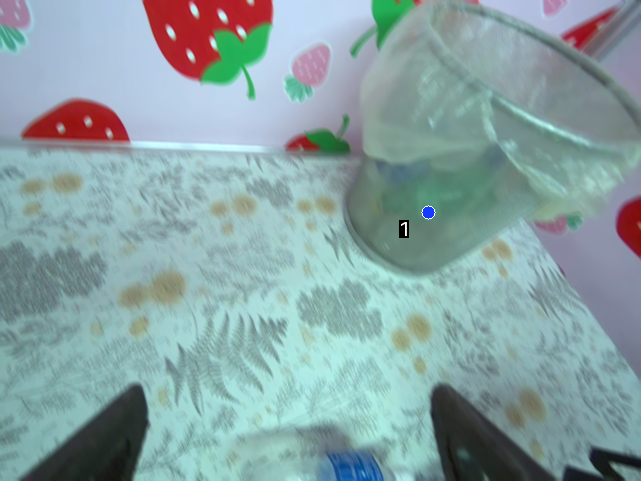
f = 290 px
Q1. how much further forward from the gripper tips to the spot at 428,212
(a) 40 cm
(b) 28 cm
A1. (b)

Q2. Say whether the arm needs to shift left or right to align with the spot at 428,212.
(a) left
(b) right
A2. (b)

